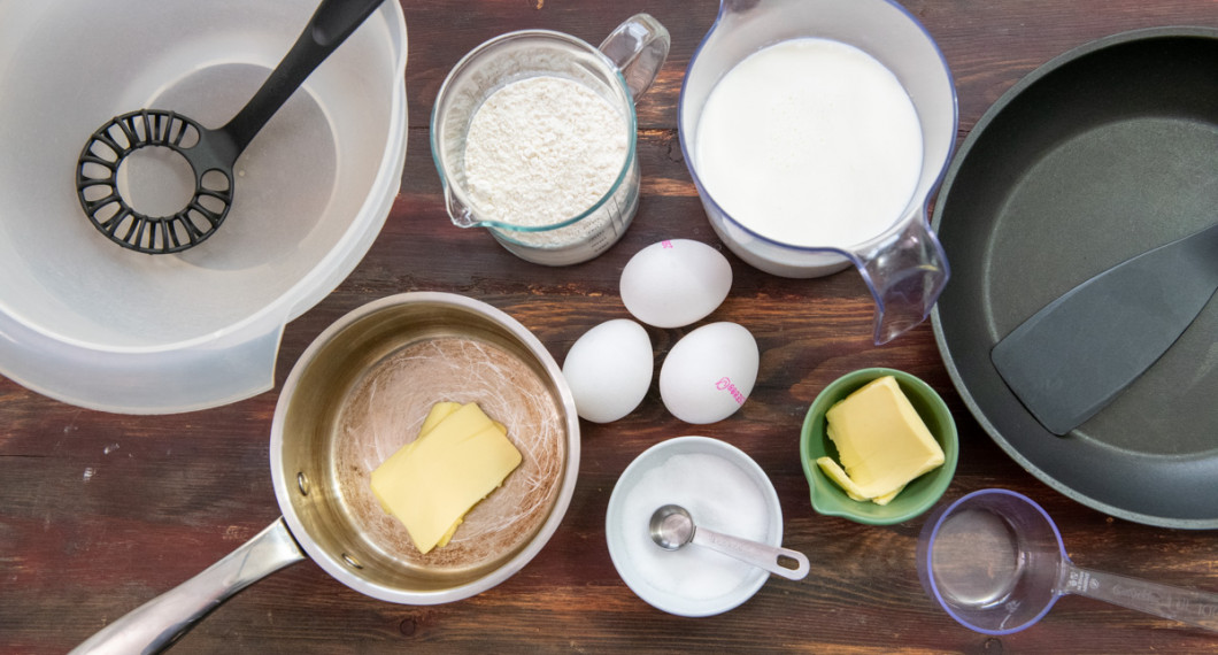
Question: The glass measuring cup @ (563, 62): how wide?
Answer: The glass measuring cup @ (563, 62) has a width of 11 cm.

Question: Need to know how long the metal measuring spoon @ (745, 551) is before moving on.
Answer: End to end, the metal measuring spoon @ (745, 551) spans about 8 cm.

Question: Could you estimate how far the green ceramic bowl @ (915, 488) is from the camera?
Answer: The estimated depth of the green ceramic bowl @ (915, 488) from the camera is 46 cm.

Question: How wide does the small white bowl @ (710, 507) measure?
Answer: For the small white bowl @ (710, 507), the width is 9 cm.

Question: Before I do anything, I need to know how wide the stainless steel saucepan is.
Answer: The width of the stainless steel saucepan is 16 cm.

